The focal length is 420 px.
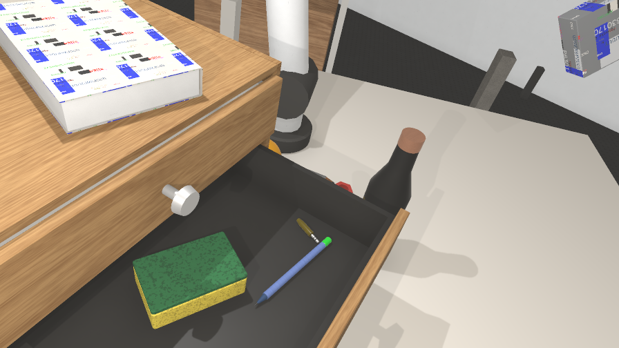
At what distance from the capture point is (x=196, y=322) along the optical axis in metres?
0.43

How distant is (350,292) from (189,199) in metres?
0.17

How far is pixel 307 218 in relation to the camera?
559 millimetres

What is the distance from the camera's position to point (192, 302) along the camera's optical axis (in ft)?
1.37

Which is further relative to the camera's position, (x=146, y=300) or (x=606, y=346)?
(x=606, y=346)

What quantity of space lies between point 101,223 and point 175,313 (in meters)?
0.14

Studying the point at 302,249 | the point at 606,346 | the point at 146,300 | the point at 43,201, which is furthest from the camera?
the point at 606,346

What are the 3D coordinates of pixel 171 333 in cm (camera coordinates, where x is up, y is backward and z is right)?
(-15.6, -41.5, -13.5)

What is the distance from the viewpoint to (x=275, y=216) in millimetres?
551

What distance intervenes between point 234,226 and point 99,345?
19.3 centimetres

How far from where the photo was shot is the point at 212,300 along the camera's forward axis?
0.43 m

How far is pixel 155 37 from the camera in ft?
1.35

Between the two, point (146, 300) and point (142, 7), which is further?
point (142, 7)

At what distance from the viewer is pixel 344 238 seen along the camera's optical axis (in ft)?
1.79

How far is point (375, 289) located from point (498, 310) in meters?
0.19

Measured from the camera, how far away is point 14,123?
33.3 cm

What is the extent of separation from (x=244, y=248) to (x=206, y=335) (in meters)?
0.11

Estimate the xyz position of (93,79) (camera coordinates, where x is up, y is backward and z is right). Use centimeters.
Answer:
(7.7, -34.4, -17.6)

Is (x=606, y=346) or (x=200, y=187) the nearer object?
(x=200, y=187)

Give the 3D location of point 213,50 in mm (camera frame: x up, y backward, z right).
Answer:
(139, -477, -108)

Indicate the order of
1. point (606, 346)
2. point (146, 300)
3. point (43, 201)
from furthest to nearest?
point (606, 346), point (146, 300), point (43, 201)

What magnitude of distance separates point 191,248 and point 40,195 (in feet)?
0.61

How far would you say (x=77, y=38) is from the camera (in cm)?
38.6
